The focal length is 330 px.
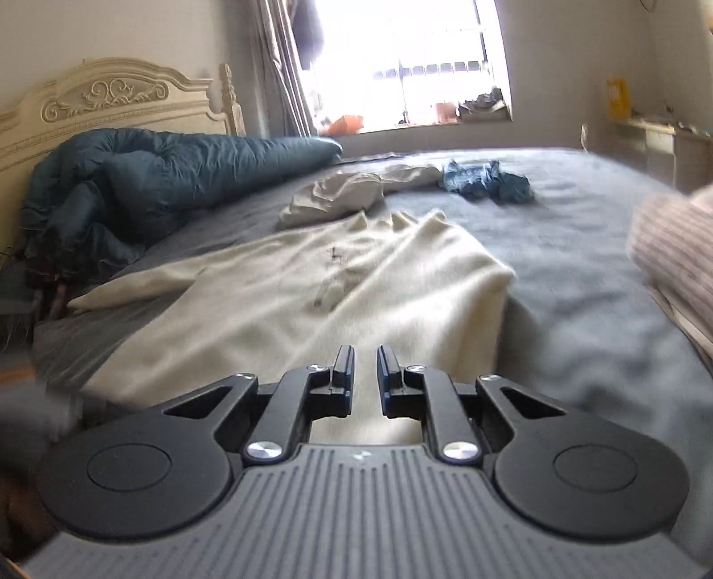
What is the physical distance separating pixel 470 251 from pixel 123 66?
1708 millimetres

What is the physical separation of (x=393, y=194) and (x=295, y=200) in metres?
0.257

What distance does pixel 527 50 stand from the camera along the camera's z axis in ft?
5.058

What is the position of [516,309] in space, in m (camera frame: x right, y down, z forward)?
(0.149, 0.029, 0.297)

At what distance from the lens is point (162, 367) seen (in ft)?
0.929

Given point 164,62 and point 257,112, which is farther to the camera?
point 257,112

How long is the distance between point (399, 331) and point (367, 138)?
219.9 centimetres

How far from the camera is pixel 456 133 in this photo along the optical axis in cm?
197.6

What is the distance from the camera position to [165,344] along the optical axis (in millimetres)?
328

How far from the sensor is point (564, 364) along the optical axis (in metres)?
0.217

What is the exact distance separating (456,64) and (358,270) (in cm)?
275.3

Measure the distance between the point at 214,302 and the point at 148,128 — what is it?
4.660 feet

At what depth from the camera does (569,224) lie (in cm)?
46.1

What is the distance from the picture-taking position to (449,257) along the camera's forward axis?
35.5cm

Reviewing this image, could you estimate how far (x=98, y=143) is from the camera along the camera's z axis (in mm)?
840

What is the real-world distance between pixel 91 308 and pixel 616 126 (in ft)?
8.262

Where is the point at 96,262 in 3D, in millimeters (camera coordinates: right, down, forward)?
(-729, -48, 687)

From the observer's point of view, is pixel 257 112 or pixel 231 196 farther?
pixel 257 112

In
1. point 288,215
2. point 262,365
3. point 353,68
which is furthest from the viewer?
point 353,68

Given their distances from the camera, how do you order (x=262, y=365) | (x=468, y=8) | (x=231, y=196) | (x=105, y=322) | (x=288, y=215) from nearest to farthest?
(x=262, y=365)
(x=105, y=322)
(x=288, y=215)
(x=231, y=196)
(x=468, y=8)

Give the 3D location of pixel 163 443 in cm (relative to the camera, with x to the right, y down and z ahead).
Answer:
(-4.2, 3.5, 5.4)

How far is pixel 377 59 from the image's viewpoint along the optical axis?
8.113ft
